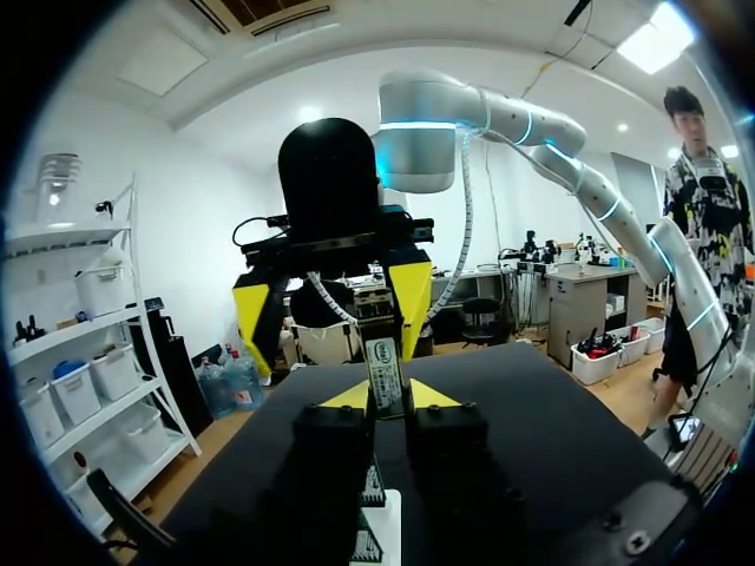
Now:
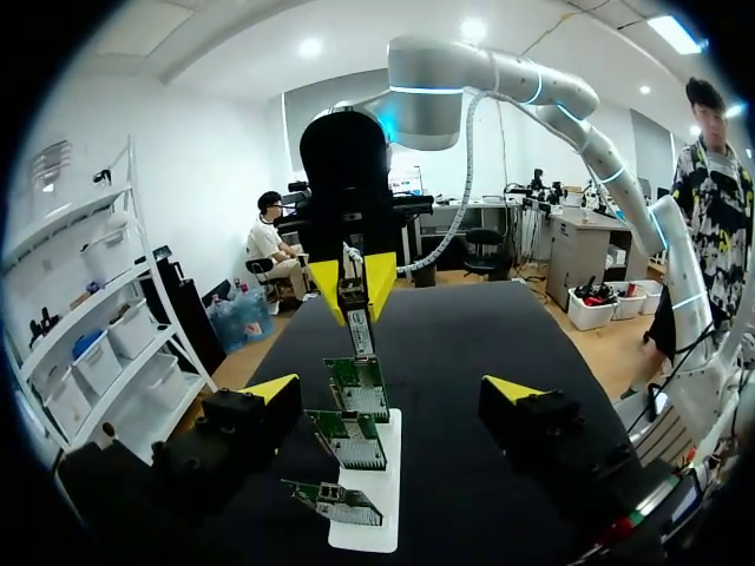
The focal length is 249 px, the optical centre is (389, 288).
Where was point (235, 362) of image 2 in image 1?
[222, 428]
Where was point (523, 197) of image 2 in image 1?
[517, 261]
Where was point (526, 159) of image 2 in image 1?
[518, 223]
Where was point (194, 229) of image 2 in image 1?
[188, 287]
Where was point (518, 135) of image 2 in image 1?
[508, 198]
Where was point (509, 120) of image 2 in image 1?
[498, 184]
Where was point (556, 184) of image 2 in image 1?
[549, 243]
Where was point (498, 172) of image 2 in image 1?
[491, 241]
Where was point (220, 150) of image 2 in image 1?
[220, 211]
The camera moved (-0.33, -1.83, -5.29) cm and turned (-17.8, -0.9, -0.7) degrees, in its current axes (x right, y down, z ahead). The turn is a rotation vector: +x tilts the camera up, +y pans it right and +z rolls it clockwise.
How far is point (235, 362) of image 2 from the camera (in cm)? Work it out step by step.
Match in image 1: (222, 428)
Lens distortion: too large to triangulate
Depth by eye ≈ 163.4 cm
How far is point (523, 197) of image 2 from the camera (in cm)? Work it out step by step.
Match in image 1: (517, 261)
Lens distortion: too large to triangulate
Depth by eye ≈ 221.8 cm
